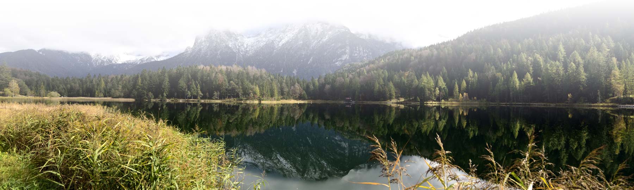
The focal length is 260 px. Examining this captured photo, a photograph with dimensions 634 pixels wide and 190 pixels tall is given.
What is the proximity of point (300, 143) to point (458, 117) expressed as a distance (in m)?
29.3

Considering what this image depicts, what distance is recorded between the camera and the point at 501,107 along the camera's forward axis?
75.8 m

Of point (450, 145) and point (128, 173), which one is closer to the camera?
point (128, 173)

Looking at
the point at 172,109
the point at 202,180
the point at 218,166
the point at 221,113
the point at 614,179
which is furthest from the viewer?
the point at 172,109

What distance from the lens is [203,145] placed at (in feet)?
39.1

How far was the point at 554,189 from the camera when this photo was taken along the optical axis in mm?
2912

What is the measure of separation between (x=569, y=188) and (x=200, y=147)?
11213mm

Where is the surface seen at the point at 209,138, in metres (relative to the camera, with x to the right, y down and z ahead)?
(-5.26, 2.15, 12.59)

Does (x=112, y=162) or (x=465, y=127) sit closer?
(x=112, y=162)

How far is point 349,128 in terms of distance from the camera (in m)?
29.2

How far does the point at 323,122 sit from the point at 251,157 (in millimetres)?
21227

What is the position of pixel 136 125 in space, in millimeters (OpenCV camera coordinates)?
(-6696, 1115, 9531)

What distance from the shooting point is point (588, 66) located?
78750 mm

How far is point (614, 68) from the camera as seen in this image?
234 feet

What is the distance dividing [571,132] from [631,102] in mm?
68193

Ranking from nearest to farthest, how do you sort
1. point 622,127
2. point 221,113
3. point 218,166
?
point 218,166 < point 622,127 < point 221,113

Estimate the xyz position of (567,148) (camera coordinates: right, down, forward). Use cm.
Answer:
(1549, 332, 1591)

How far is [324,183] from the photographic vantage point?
37.0ft

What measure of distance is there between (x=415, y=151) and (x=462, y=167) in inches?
154

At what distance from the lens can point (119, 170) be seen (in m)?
5.73

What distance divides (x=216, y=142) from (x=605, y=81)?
9867 cm

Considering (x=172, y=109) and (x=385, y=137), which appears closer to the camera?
(x=385, y=137)

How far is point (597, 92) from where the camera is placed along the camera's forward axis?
69625 millimetres
